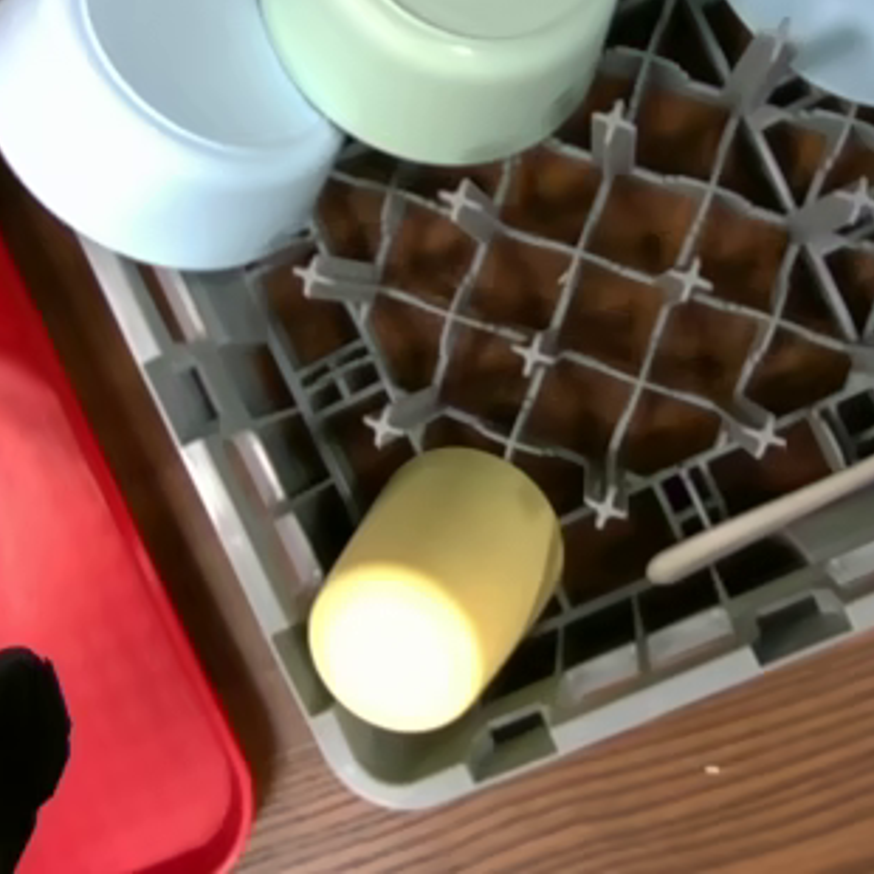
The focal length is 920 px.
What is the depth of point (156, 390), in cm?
28.7
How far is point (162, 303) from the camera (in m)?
0.313
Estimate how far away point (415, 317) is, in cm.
36.7
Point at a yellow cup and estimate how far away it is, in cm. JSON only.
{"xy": [441, 582], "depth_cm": 27.0}
